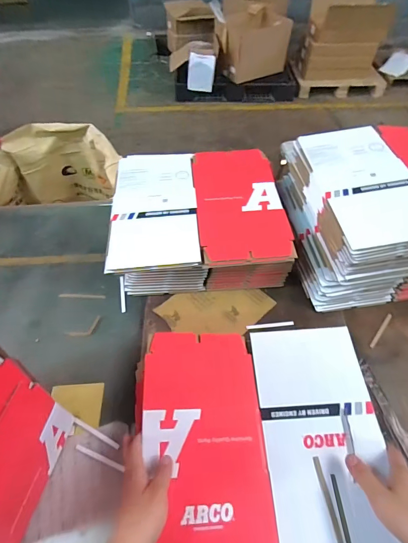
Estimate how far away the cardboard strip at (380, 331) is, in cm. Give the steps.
Edge pixels: (391, 313), (370, 348)
Real size ≈ 8.1 cm
Size in the image = √((391 - 370)² + (348 - 313)²) = 41 px
Focal length ≈ 330 px
Depth = focal length × real size / size in the image = 330 × 8.1 / 41 = 65.2 cm
